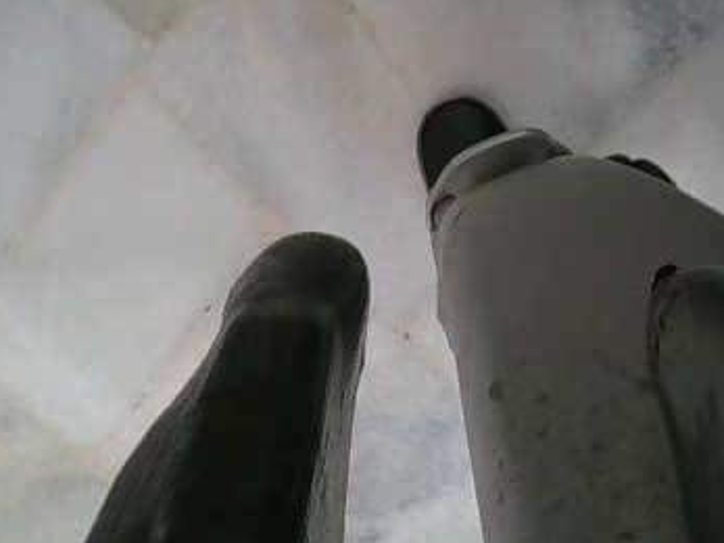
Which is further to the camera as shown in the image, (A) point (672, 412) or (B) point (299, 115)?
(B) point (299, 115)

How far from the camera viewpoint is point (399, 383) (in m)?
0.68

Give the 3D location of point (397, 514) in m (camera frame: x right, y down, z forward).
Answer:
(0.030, 0.196, 0.707)

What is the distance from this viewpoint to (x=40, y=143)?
0.65 m

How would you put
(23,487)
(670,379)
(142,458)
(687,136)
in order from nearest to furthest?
(142,458)
(670,379)
(687,136)
(23,487)

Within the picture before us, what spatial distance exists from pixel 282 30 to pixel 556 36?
0.20 metres

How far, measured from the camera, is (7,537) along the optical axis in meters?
0.75

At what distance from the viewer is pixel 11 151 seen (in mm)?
655

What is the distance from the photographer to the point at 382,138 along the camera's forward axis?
0.63m

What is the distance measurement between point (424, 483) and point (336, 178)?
0.26m

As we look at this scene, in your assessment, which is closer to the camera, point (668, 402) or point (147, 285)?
point (668, 402)

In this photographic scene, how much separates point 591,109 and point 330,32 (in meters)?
0.20

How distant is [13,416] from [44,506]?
0.08 meters

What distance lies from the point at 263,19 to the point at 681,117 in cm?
31.6

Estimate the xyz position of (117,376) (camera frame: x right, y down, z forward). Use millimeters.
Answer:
(-192, 82, 698)

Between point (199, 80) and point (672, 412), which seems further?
point (199, 80)

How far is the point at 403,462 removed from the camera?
69.4 cm

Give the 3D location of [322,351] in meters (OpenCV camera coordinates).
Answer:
(-0.003, 0.007, 0.074)

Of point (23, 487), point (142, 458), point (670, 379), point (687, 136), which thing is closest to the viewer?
point (142, 458)

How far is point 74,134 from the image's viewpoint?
25.45 inches

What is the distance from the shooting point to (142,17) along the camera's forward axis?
0.62 meters

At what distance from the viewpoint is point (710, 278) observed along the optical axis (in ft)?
0.29

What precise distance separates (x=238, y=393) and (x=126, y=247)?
62.4 centimetres
